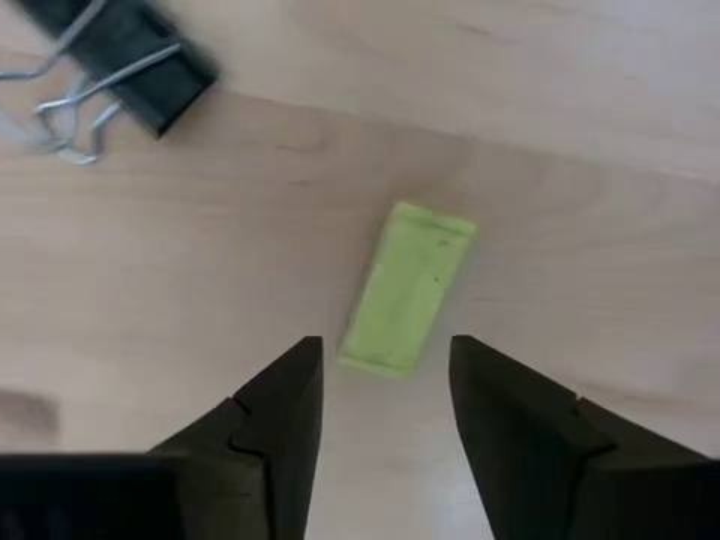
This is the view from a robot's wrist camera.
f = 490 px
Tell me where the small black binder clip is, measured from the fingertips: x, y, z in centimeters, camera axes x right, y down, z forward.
(-5.1, -6.2, -1.0)
